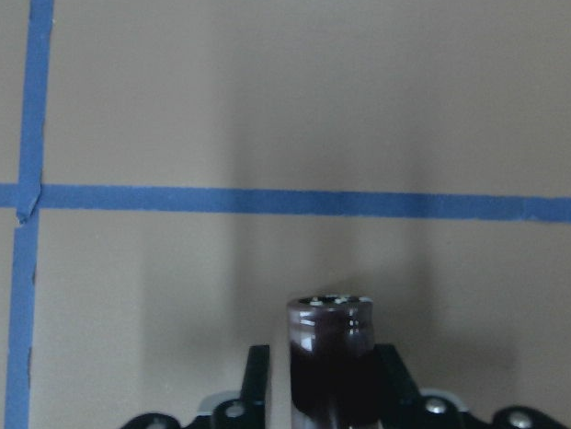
Can you tell me whether point (441,157) or point (382,376) is closer to the camera? Return JSON.
=> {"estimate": "point (382,376)"}
does the camera sit more than 30 cm from point (358,100)
Return JSON.
=> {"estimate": false}
What's the camera depth reading for point (554,273)? In cm, please. Return JSON.
=> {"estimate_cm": 16.0}
